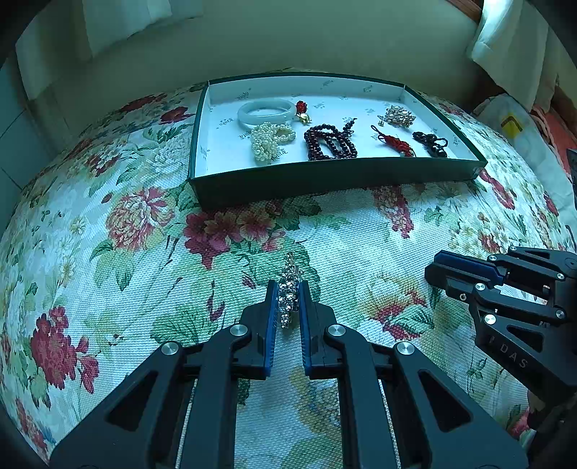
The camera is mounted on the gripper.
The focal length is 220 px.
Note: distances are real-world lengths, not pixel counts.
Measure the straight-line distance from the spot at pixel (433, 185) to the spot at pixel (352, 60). ~45.4cm
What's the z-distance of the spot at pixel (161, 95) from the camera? ~34.3cm
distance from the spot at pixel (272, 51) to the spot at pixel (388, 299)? ~53.1cm
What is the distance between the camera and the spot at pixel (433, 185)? ~19.7cm
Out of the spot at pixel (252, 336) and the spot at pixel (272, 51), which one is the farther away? the spot at pixel (272, 51)
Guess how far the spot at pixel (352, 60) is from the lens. ~42.6cm
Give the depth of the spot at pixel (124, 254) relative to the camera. ~13.9cm
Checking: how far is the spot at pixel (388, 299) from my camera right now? ~13.3cm
